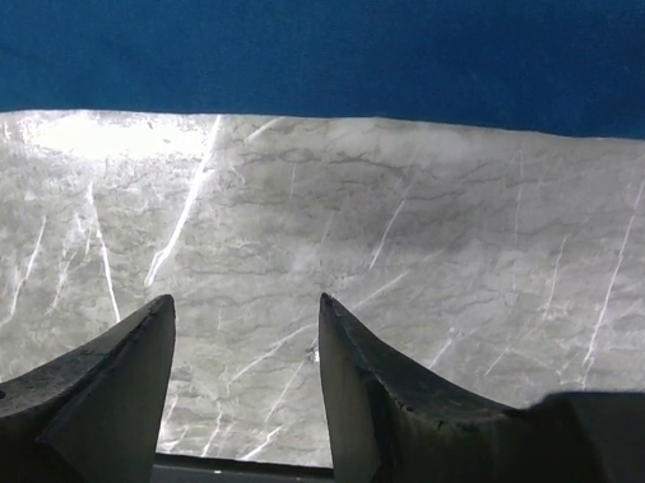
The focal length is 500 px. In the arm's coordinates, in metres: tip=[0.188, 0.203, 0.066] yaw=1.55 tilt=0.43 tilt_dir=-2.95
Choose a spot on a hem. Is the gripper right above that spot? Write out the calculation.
Hem: pixel (253, 108)
Where the gripper would land: (264, 230)
Offset right in the image: about -0.004 m
Offset up in the image: about 0.048 m
Image right, in the arm's axes = (cos(yaw), sin(yaw)) = (cos(1.55), sin(1.55)) = (0.021, 1.000)
Image up, in the arm's axes = (-sin(yaw), cos(yaw)) = (-1.000, 0.021)
Move = offset right * image right + offset up * image up = -0.004 * (0.021, 1.000) + 0.048 * (-1.000, 0.021) = (-0.048, -0.003) m
New position = tip + move = (0.188, 0.203) + (-0.048, -0.003) = (0.140, 0.200) m
Distance to move = sqrt((-0.048)^2 + (-0.003)^2) = 0.048 m
Lined up (within 0.02 m)? 0.048 >= 0.02, so no
